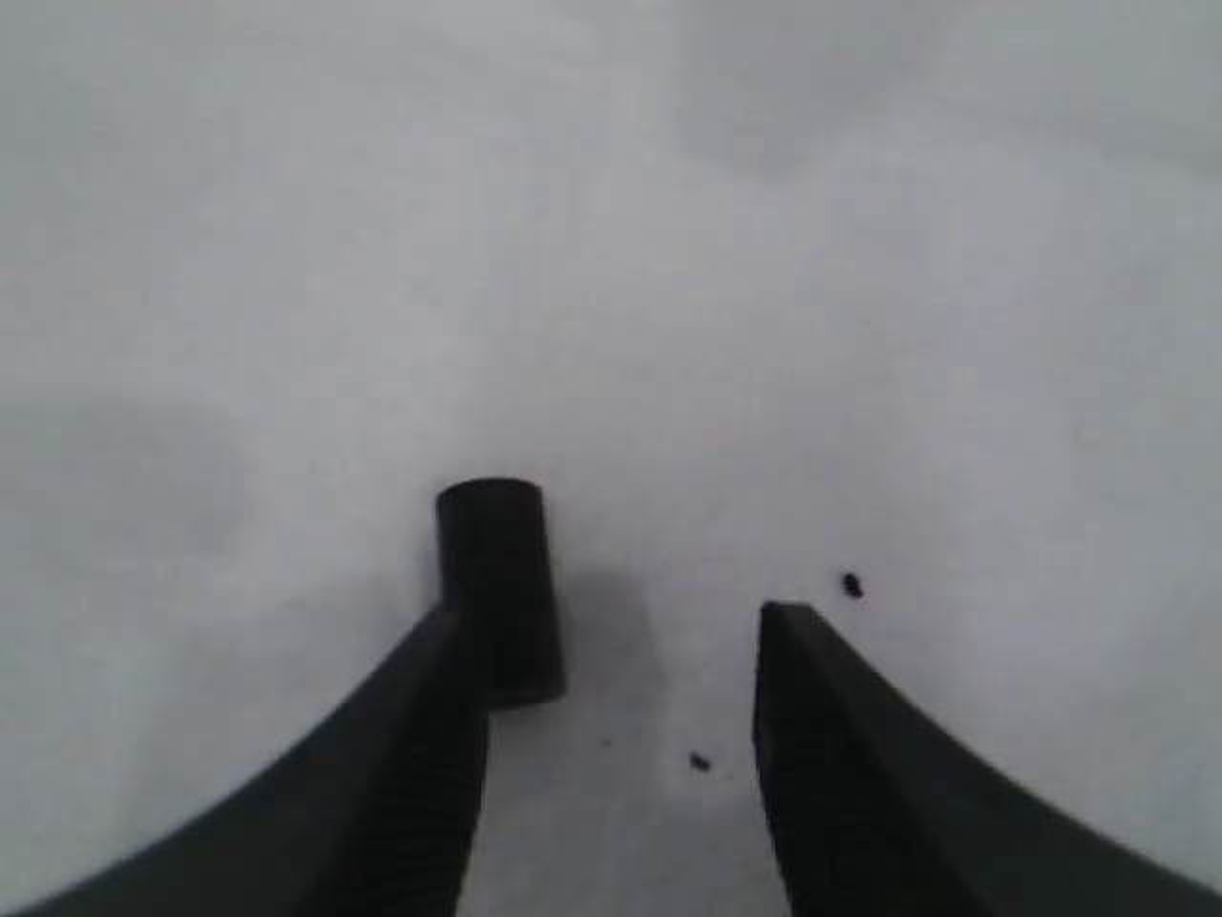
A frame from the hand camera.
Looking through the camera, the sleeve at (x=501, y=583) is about 14 cm away.
